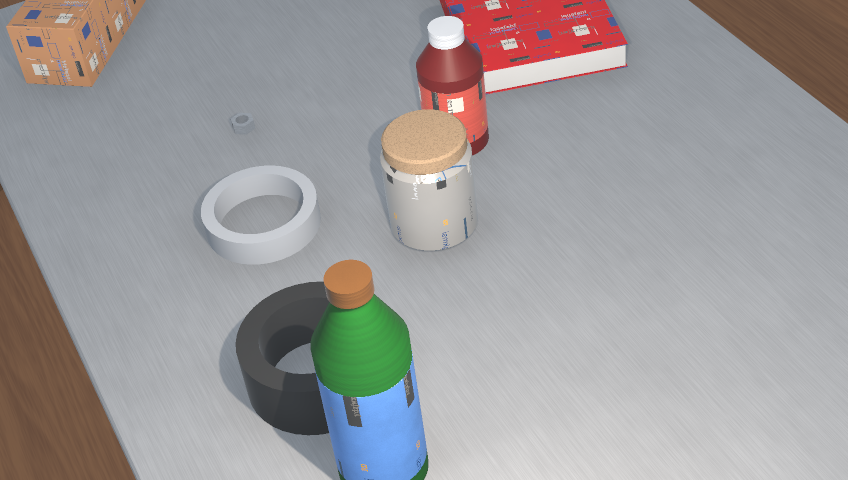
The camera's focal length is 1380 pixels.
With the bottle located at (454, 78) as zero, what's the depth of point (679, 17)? 181 mm
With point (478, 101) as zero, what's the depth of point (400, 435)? -273 mm
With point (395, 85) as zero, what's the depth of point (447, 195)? -215 mm
